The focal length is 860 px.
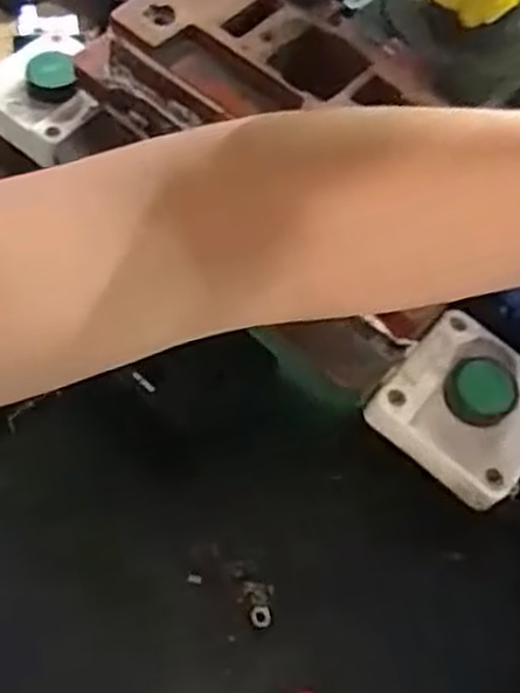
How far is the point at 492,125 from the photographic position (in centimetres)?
24.9

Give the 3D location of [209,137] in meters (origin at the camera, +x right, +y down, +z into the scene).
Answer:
(-0.015, -0.062, 0.248)

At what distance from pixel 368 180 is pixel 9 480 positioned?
23.6 centimetres

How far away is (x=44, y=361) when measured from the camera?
229 mm

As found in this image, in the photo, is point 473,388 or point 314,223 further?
point 473,388

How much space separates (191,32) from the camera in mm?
392

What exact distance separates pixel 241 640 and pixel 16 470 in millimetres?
125

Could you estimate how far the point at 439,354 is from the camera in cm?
40.5

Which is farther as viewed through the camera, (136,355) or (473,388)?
(473,388)

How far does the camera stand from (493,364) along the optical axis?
1.309 feet

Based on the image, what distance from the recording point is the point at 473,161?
241 mm

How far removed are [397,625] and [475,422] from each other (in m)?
0.10

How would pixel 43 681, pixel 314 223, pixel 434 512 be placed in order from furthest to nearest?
pixel 434 512 → pixel 43 681 → pixel 314 223

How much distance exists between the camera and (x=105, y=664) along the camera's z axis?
372 mm

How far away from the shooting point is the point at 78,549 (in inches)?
15.34

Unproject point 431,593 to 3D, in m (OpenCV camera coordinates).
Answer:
(0.075, 0.109, 0.403)

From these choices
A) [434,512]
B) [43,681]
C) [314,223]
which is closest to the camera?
[314,223]

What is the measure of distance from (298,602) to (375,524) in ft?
0.17

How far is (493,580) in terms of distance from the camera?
1.333 feet

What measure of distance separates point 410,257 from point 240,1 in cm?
22.4

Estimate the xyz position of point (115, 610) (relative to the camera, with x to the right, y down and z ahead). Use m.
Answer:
(-0.065, 0.116, 0.383)

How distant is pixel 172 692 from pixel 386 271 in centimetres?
21.6
